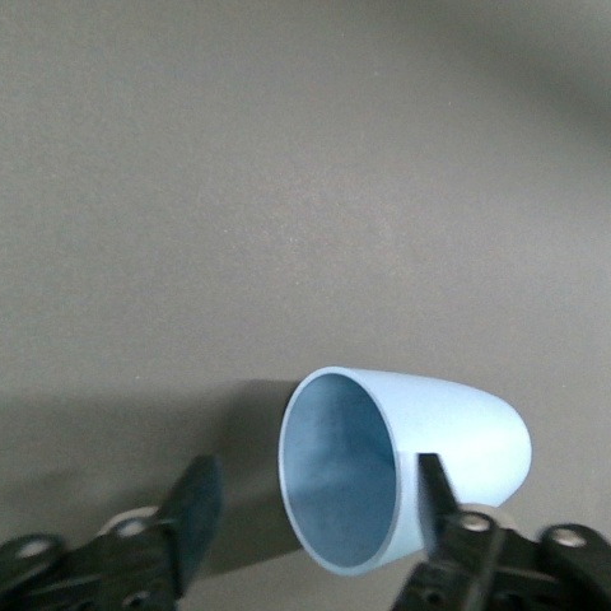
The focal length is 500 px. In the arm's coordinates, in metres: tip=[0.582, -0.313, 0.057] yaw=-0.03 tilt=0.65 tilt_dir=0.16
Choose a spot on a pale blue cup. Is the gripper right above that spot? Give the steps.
Pale blue cup: pixel (359, 425)
Spot straight below the gripper: (243, 459)
Error right in the picture ≈ 0.040 m
Error up in the picture ≈ 0.014 m
Picture right, in the arm's axes = (cos(yaw), sin(yaw)) = (cos(-0.03), sin(-0.03)) = (1.000, -0.030)
Picture up, in the arm's axes = (-sin(yaw), cos(yaw)) = (0.030, 1.000)
Move = error right × picture right + error up × picture up = 0.040 × (1.000, -0.030) + 0.014 × (0.030, 1.000) = (0.040, 0.013) m
Goal = tip + move = (0.582, -0.313) + (0.040, 0.013) = (0.622, -0.300) m
Distance to move = √(0.040² + 0.013²) = 0.042 m
Lined up (within 0.02 m)? 0.042 ≥ 0.02, so no
